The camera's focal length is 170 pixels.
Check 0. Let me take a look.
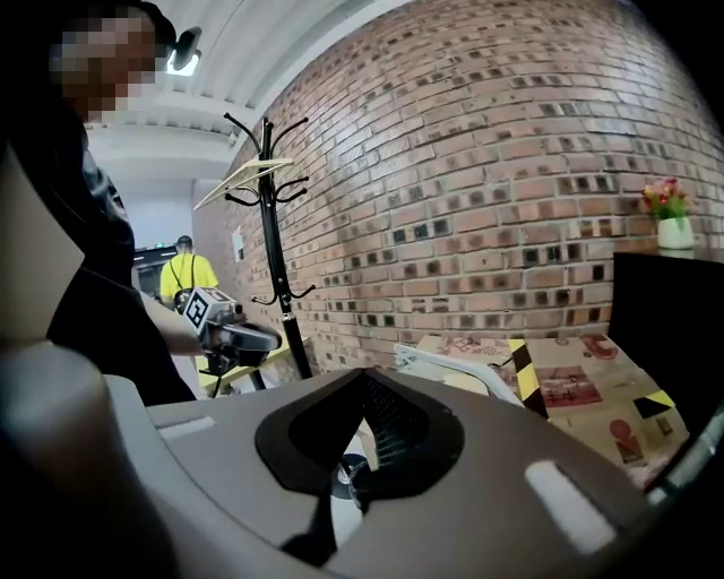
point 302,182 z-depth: 0.756 m.
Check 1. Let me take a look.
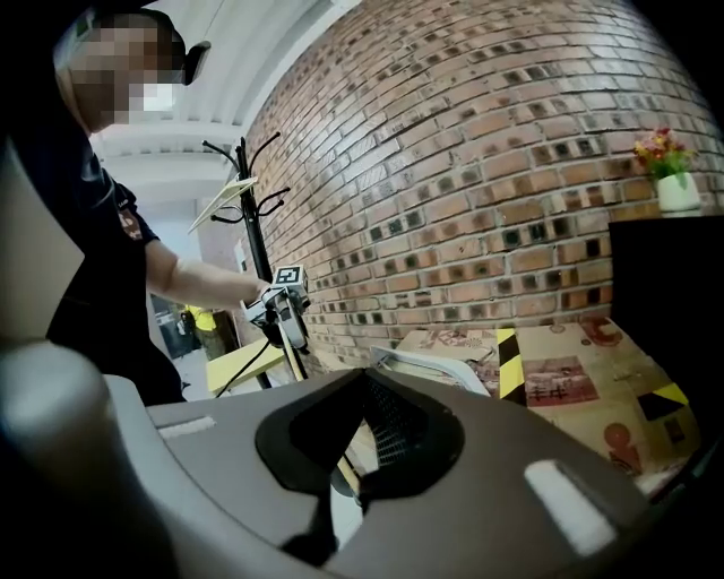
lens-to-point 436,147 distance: 0.376 m.
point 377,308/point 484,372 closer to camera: Point 484,372.
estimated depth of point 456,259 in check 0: 0.474 m.
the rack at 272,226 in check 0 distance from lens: 0.491 m.
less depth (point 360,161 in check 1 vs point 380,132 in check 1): Point 380,132 in check 1.
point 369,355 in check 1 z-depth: 0.744 m.
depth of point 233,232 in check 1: 1.486 m.
